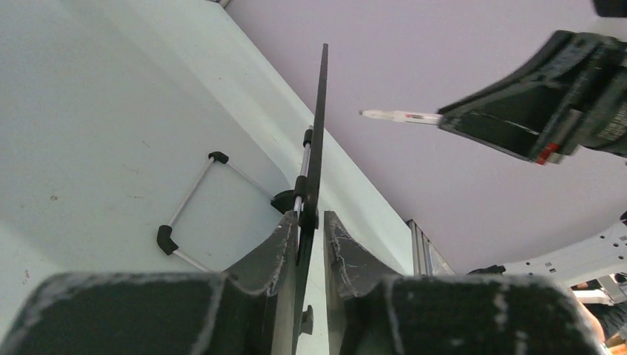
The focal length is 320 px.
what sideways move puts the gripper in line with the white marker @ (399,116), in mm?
Best guess: 80mm to the right.
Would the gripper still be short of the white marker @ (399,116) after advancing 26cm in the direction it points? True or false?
False.
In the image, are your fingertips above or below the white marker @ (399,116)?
In the image, the fingertips are below the white marker @ (399,116).
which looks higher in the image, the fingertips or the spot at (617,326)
In the image, the fingertips appear higher than the spot at (617,326).
